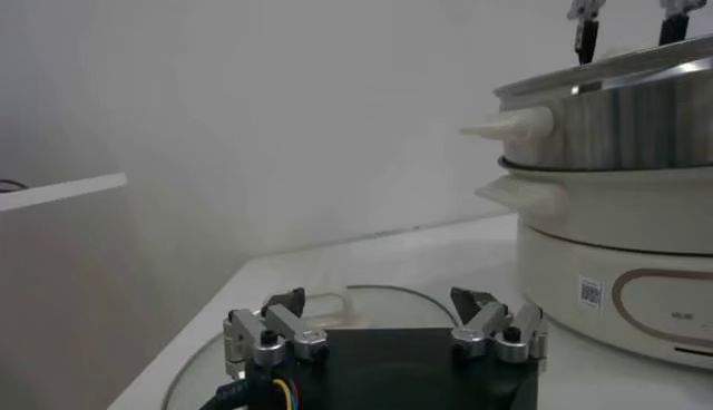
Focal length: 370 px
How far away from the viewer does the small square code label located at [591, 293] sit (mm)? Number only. 278
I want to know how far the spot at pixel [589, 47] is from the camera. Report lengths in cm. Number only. 37.8
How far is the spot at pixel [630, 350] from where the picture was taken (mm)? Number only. 265
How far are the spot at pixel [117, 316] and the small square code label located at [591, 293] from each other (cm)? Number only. 89.4
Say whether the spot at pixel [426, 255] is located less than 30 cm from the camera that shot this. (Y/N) N
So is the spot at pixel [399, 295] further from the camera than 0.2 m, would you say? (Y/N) Y
